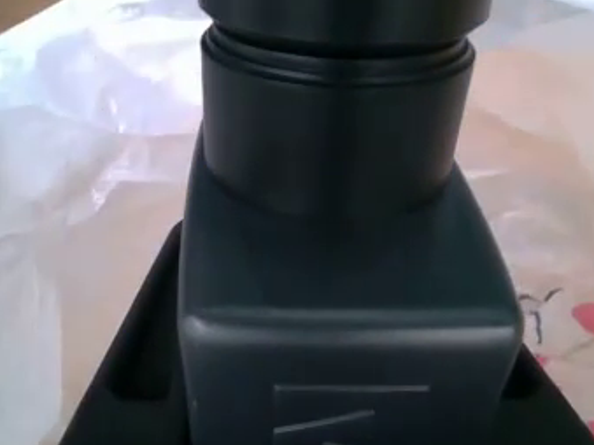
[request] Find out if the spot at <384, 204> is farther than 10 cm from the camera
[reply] No.
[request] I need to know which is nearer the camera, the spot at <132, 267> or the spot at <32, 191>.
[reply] The spot at <32, 191>.
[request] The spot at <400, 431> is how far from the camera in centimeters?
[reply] Approx. 6.6 cm.
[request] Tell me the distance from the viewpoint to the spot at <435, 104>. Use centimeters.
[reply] Approx. 6.6 cm.
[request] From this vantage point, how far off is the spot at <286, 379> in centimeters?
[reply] Approx. 6.0 cm.
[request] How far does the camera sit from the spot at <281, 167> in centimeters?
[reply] Approx. 6.7 cm.
